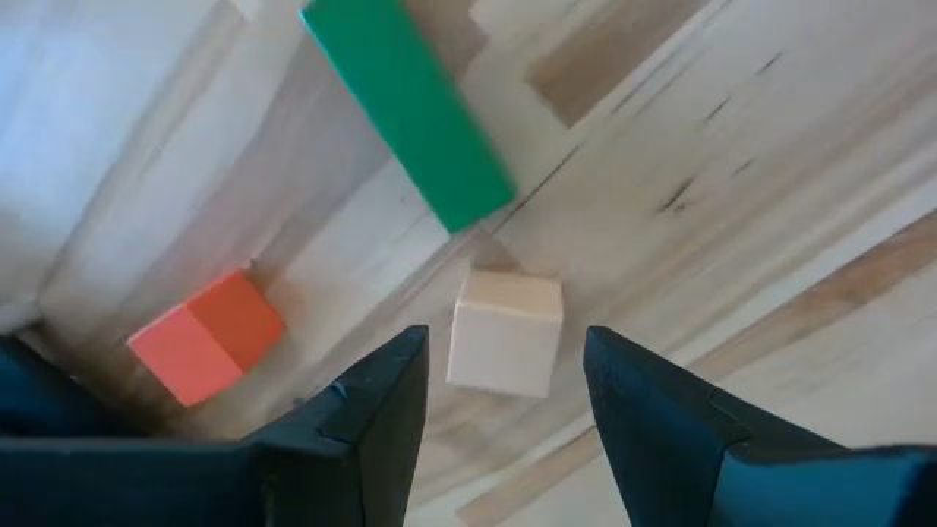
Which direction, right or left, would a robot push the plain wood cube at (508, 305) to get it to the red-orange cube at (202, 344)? left
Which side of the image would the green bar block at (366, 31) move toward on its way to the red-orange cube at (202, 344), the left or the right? left
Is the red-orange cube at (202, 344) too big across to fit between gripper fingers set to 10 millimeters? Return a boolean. true
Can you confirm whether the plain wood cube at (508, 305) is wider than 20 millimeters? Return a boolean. true
